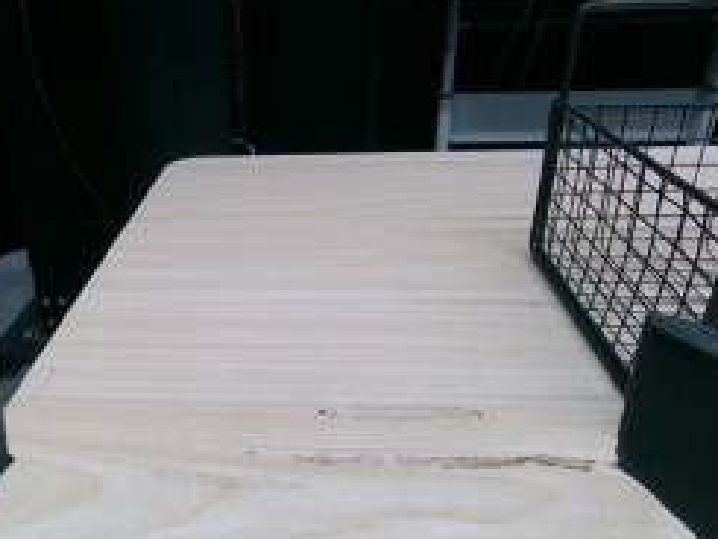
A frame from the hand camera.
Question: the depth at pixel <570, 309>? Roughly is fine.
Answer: 12 inches, roughly.

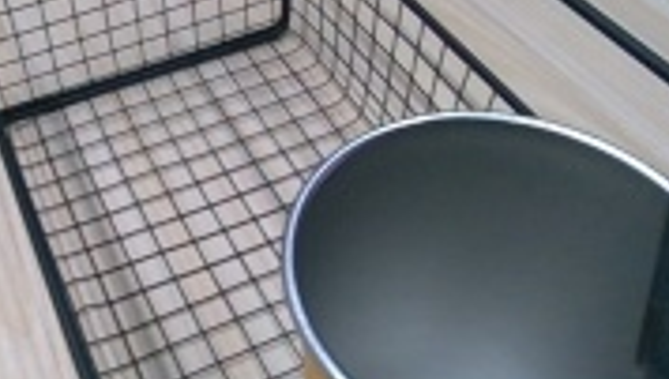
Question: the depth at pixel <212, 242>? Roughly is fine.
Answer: 12 inches, roughly.

